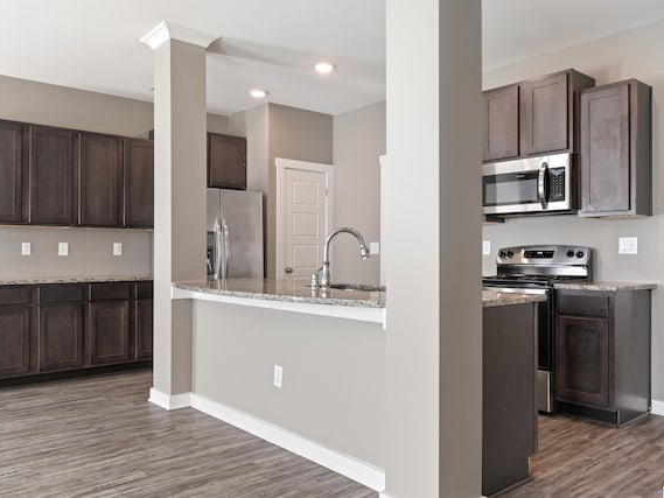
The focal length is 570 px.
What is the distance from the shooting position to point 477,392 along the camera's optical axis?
91.8 inches

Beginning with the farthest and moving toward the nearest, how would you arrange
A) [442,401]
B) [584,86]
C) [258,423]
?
[584,86] > [258,423] > [442,401]

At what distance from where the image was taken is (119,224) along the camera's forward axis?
5.27 m

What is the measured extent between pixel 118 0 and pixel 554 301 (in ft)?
11.1

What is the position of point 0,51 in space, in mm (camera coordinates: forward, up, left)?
(4368, 1517, 2550)

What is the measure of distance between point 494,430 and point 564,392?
5.05 feet

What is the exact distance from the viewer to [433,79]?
2188 millimetres

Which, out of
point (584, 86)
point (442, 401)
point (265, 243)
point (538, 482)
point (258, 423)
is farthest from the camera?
point (265, 243)

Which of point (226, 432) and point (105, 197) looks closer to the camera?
point (226, 432)

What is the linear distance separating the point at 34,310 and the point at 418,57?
12.5 feet

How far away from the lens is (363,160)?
6255 mm

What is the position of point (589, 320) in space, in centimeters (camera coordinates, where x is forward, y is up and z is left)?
(371, -45, -165)

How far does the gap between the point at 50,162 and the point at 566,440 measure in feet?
14.6

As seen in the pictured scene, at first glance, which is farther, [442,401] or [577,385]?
[577,385]

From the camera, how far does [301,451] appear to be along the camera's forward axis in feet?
9.88

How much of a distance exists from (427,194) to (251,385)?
181 centimetres

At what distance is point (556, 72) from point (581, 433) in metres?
2.43

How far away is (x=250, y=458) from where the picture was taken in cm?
296

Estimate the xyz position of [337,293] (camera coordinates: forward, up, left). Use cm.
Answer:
(292, -23, -3)

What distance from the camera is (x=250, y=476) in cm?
273

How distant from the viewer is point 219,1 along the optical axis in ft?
11.6

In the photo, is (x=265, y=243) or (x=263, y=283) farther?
(x=265, y=243)

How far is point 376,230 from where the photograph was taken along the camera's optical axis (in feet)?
19.9
